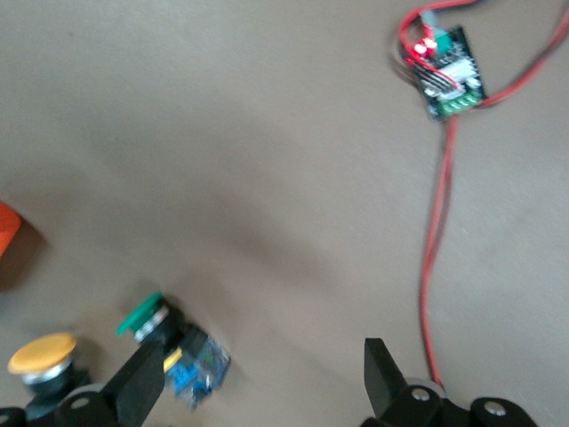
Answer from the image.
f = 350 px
**Question:** From the tips of the fingers, how far is it to the round green cap at (140, 313)? Answer in inches. Roughly is fine. Reply in plain English.
**Answer:** 4 in in a straight line.

**Question:** move needed by the fingertips to reach the yellow-orange cap at (39, 352), gripper frame
Answer in inches. Roughly is fine. Reply in plain English.
**Answer:** The yellow-orange cap at (39, 352) is 7 in left, 2 in down and 3 in forward.

